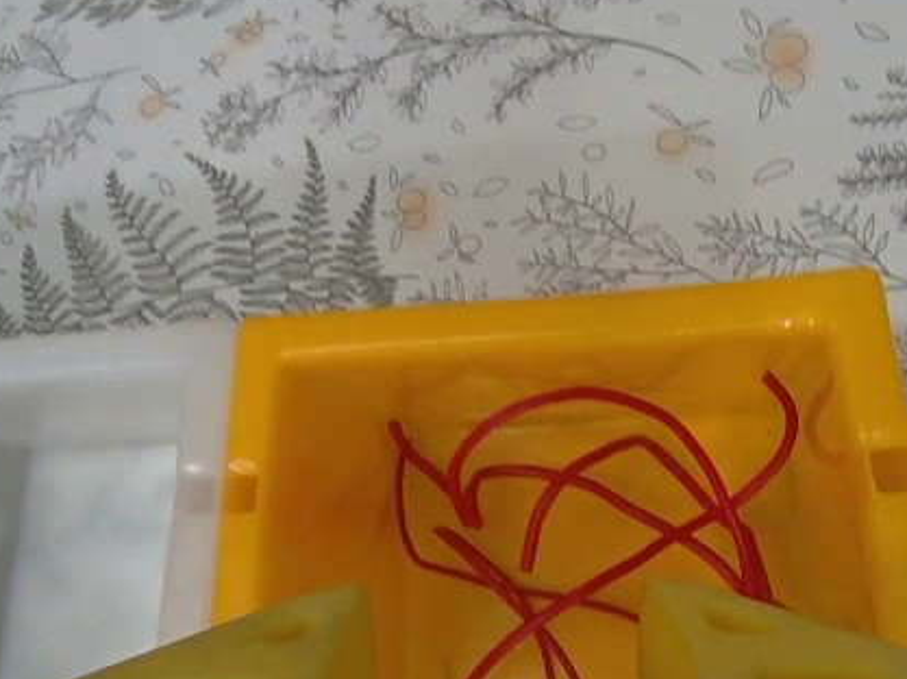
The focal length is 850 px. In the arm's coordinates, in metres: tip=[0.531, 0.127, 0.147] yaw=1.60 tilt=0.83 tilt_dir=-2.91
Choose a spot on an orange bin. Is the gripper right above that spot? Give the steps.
Orange bin: pixel (845, 527)
Where the gripper would land: (616, 623)
Gap right in the image ≈ 0.046 m
Gap up in the image ≈ 0.015 m
Image right, in the arm's axes = (cos(yaw), sin(yaw)) = (cos(1.60), sin(1.60)) = (-0.029, 1.000)
Image up, in the arm's axes = (-sin(yaw), cos(yaw)) = (-1.000, -0.029)
Move = gap right × image right + gap up × image up = 0.046 × (-0.029, 1.000) + 0.015 × (-1.000, -0.029) = (-0.016, 0.046) m
Target = tip + move = (0.531, 0.127) + (-0.016, 0.046) = (0.515, 0.173) m
Distance to move = √((-0.016)² + 0.046²) = 0.049 m
Lined up (within 0.02 m)? 0.049 ≥ 0.02, so no
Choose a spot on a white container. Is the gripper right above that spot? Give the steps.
White container: pixel (7, 501)
Where the gripper would land: (616, 623)
Gap right in the image ≈ -0.178 m
Gap up in the image ≈ 0.037 m
Image right, in the arm's axes = (cos(yaw), sin(yaw)) = (cos(1.60), sin(1.60)) = (-0.029, 1.000)
Image up, in the arm's axes = (-sin(yaw), cos(yaw)) = (-1.000, -0.029)
Move = gap right × image right + gap up × image up = -0.178 × (-0.029, 1.000) + 0.037 × (-1.000, -0.029) = (-0.032, -0.179) m
Target = tip + move = (0.531, 0.127) + (-0.032, -0.179) = (0.499, -0.052) m
Distance to move = √((-0.032)² + (-0.179)²) = 0.182 m
Lined up (within 0.02 m)? 0.182 ≥ 0.02, so no
